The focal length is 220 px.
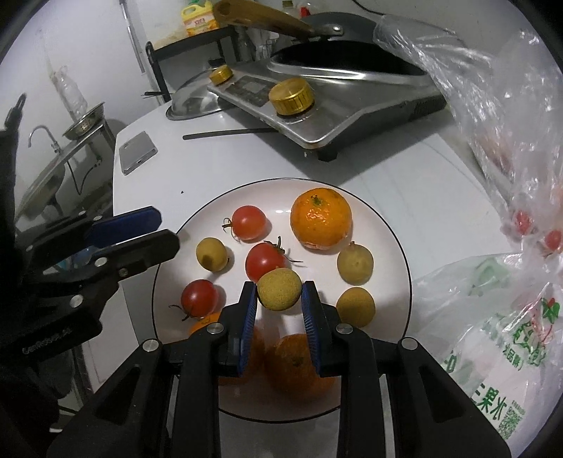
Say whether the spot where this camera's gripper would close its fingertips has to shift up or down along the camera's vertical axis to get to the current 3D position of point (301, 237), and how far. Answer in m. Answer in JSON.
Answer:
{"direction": "up", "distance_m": 0.032}

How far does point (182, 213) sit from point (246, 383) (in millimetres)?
183

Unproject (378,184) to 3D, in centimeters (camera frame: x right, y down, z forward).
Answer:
(10.5, -4.9, 20.7)

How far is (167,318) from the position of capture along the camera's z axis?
0.13 m

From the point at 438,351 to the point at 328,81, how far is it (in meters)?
0.28

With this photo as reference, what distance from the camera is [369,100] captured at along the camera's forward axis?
163 mm

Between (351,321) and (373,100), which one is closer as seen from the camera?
(351,321)

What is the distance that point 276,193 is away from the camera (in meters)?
0.18

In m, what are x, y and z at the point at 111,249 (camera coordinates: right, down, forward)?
(-0.088, 0.010, 0.089)

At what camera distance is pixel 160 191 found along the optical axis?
25.7 cm

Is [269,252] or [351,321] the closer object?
[351,321]

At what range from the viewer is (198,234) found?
0.17 meters

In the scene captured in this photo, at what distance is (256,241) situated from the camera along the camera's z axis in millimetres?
177

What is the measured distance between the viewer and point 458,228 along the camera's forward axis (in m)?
0.16

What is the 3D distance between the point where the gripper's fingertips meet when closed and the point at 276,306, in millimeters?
18

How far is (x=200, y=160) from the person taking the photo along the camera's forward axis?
0.28 metres

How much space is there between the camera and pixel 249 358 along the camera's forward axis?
99 mm

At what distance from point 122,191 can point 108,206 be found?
1.32 metres

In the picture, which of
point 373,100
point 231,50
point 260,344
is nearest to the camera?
point 260,344

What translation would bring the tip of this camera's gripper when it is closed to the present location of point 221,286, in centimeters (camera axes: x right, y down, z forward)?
(-4.4, 0.7, 3.0)

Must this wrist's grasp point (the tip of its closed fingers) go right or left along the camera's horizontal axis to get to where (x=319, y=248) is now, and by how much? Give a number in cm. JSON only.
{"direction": "right", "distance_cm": 2.8}

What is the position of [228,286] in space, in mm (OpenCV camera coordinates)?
(-38, 43, 158)

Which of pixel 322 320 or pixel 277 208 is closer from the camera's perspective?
pixel 322 320

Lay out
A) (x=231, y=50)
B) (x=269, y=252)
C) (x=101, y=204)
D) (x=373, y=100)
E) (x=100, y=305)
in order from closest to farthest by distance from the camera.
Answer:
(x=100, y=305)
(x=269, y=252)
(x=373, y=100)
(x=231, y=50)
(x=101, y=204)

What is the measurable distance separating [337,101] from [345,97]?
0.01 meters

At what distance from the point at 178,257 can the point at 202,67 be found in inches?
44.26

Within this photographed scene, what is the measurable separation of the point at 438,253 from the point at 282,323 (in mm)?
146
